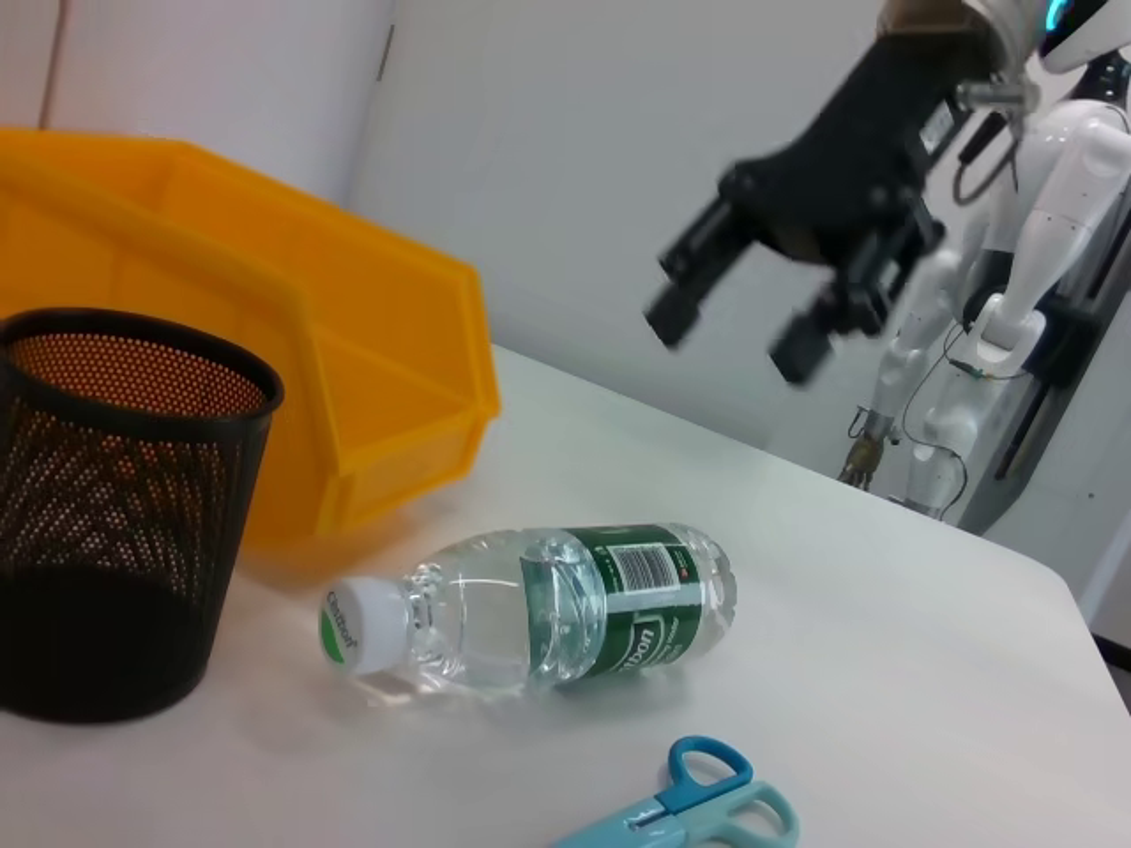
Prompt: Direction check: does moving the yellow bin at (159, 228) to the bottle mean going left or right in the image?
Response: right

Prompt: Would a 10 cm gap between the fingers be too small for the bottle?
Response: nope

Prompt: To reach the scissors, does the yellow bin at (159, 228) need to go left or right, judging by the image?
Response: right

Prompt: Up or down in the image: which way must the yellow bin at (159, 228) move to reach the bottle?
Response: down

